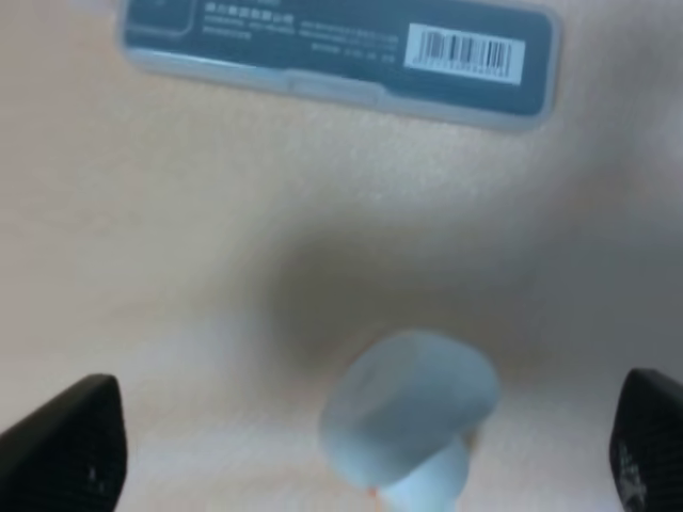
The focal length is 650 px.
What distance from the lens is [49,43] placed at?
202 mm

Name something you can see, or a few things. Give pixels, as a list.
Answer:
- duck [411,421]
- barcode [464,52]

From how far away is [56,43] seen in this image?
0.663 feet

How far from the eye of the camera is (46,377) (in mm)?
182
